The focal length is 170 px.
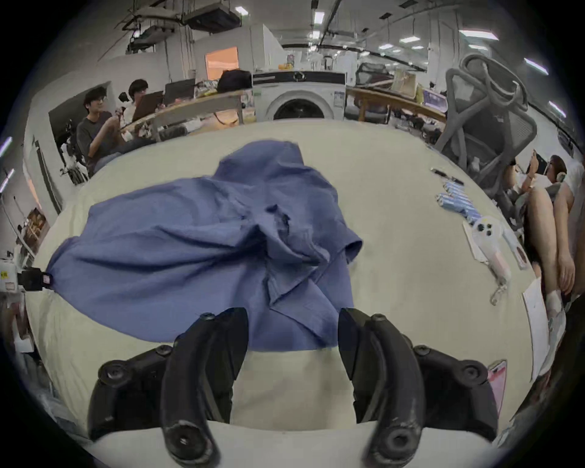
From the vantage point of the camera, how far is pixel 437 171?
1.123 ft

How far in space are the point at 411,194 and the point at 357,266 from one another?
0.683 feet

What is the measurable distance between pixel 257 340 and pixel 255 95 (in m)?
1.222

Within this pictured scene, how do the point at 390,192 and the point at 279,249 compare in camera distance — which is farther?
the point at 390,192

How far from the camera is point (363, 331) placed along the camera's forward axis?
0.232ft

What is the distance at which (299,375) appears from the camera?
11.0 centimetres

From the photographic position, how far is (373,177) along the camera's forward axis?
0.305m

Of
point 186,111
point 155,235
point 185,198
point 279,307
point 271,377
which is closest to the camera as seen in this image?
point 271,377

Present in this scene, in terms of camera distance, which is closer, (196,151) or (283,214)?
(283,214)

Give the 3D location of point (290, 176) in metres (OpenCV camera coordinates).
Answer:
(-0.003, -0.091, 0.266)

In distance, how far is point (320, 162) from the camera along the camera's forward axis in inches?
13.57

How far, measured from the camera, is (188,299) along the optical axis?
15.1cm

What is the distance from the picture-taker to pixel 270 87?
31.84 inches

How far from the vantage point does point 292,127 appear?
57.9 cm

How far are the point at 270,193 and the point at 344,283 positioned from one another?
162 millimetres

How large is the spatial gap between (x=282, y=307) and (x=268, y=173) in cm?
20.6

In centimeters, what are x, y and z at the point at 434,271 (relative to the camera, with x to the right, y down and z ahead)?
(17.8, 4.7, 16.5)

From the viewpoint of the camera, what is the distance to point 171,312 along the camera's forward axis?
140mm

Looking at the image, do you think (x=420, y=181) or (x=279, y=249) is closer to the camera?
(x=279, y=249)

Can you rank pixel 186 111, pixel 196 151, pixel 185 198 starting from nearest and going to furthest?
1. pixel 185 198
2. pixel 196 151
3. pixel 186 111

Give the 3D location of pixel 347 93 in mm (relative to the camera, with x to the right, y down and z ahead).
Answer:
(344, -882, 820)

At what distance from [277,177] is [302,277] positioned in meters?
0.173

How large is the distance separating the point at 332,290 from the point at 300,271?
1.39 inches
